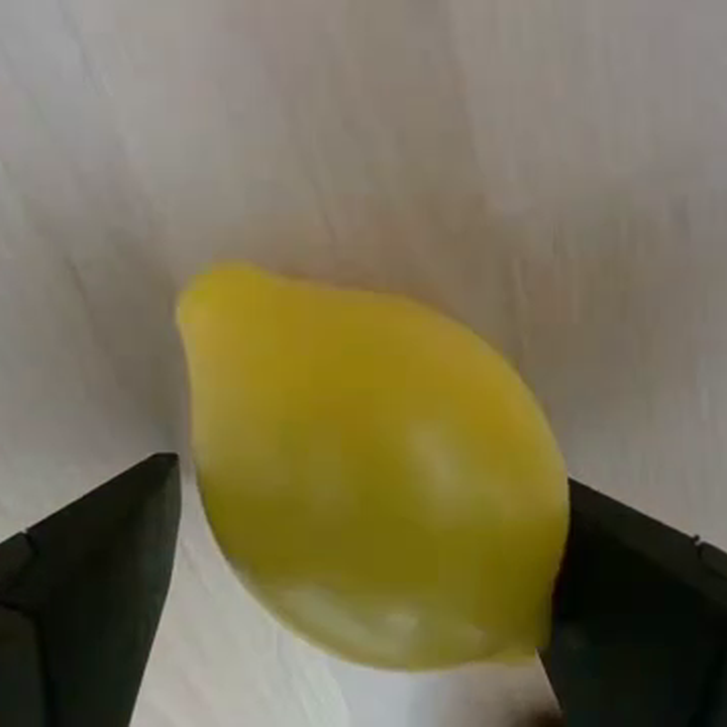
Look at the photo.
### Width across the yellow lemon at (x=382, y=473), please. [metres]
0.047

